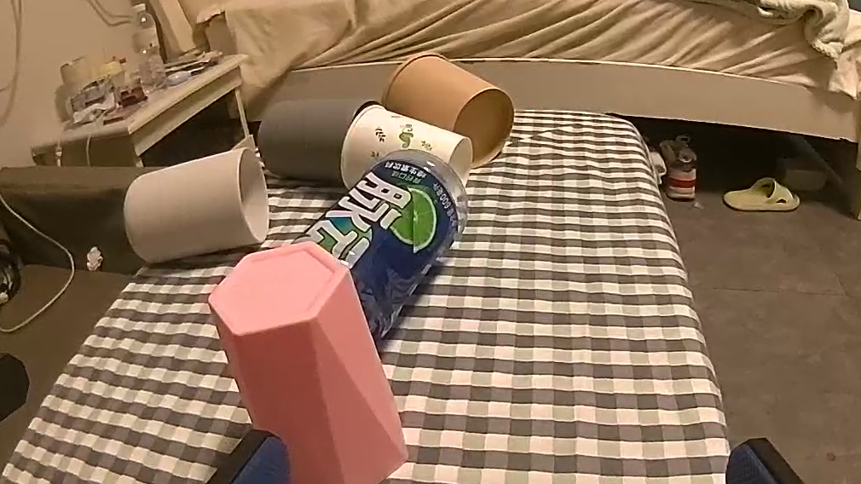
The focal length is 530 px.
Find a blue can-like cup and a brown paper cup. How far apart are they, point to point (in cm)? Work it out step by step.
Blue can-like cup: pixel (396, 233), depth: about 25.8 cm
Brown paper cup: pixel (452, 106), depth: about 39.1 cm
Difference across the image: about 11.4 cm
Depth difference = 39.1 - 25.8 = 13.3 cm
Straight-line distance = sqrt(difference across the image^2 + depth difference^2) = sqrt(11.4^2 + 13.3^2) = 17.5 cm
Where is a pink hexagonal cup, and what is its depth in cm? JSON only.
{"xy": [307, 370], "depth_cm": 16.3}
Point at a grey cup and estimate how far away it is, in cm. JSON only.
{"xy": [303, 140], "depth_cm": 38.3}
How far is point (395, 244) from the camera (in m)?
0.258
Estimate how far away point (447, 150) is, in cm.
35.4
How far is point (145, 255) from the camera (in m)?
0.316
